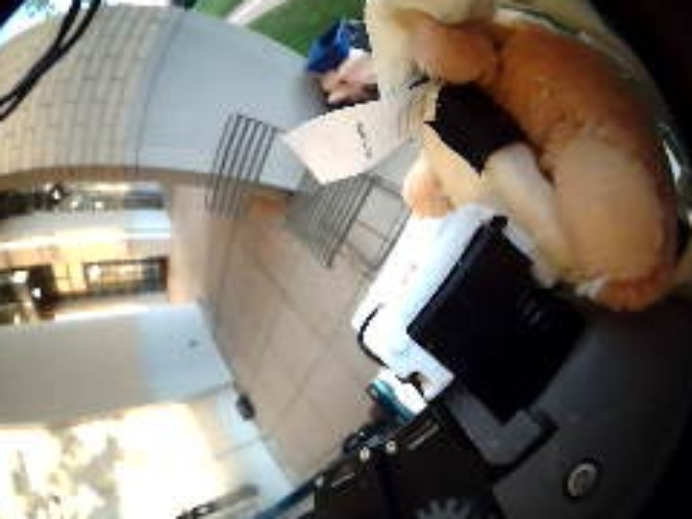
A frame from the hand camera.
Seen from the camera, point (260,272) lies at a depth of 2.16 meters.
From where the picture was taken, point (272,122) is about 1.08 meters away.
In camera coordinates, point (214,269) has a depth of 3.04 meters.
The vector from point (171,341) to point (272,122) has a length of 3.61 meters.
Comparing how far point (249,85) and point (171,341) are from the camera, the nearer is point (249,85).
